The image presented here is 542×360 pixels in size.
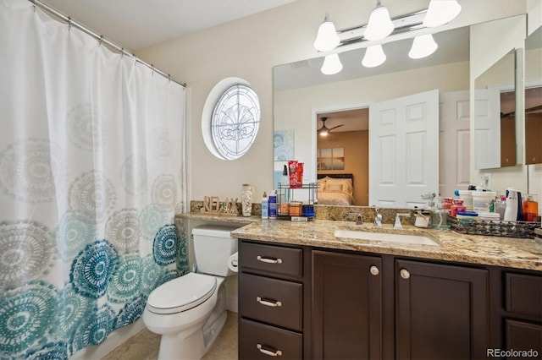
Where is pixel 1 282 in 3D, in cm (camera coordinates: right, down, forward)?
(-123, 47, 100)

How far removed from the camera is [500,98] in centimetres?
124

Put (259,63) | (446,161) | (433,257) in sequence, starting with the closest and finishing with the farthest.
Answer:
(433,257) < (446,161) < (259,63)

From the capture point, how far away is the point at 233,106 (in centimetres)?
210

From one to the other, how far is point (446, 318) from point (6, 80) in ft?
7.23

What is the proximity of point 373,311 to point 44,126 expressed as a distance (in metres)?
1.85

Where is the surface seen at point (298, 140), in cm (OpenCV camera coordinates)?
(21, -30, 170)

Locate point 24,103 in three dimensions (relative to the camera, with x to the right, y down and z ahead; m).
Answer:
(-1.20, -0.37, 1.07)

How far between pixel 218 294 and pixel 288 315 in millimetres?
739

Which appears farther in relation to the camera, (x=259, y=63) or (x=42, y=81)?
(x=259, y=63)

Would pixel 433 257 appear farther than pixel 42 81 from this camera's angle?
No

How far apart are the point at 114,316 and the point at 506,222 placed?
93.6 inches

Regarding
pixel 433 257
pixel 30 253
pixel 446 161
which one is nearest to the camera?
pixel 433 257

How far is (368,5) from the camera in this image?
60.0 inches

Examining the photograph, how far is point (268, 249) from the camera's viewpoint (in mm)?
1179

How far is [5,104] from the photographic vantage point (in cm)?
101

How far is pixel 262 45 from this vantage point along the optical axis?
5.98ft

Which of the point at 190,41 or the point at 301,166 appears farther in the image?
the point at 190,41

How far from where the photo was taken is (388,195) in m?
1.48

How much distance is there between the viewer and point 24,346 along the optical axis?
1.06m

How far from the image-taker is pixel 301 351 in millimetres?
1108

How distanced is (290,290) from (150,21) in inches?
95.2

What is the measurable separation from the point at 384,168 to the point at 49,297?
206 centimetres
